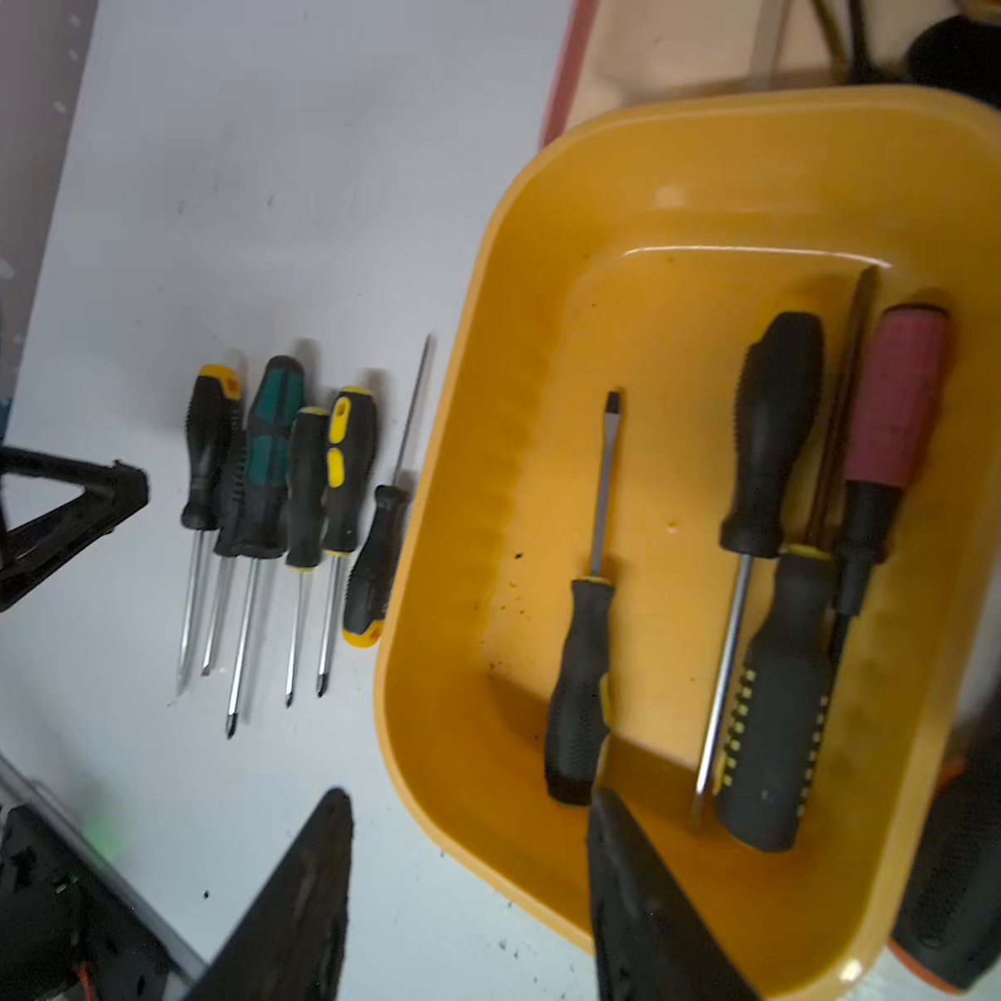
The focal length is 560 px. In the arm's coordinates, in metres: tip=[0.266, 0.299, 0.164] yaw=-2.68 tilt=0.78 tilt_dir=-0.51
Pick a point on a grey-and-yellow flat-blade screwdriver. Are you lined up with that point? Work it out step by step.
Grey-and-yellow flat-blade screwdriver: pixel (372, 575)
Going straight down, the gripper lands at: (642, 688)
Error right in the picture: about -0.121 m
Error up in the picture: about 0.042 m
Picture right, in the arm's axes = (cos(yaw), sin(yaw)) = (cos(-2.68), sin(-2.68)) = (-0.895, -0.445)
Picture up, in the arm's axes = (-sin(yaw), cos(yaw)) = (0.445, -0.895)
Move = error right * picture right + error up * picture up = -0.121 * (-0.895, -0.445) + 0.042 * (0.445, -0.895) = (0.127, 0.016) m
New position = tip + move = (0.266, 0.299) + (0.127, 0.016) = (0.393, 0.315) m
Length of the move = sqrt(0.127^2 + 0.016^2) = 0.128 m
Lined up (within 0.02 m)? 0.128 >= 0.02, so no
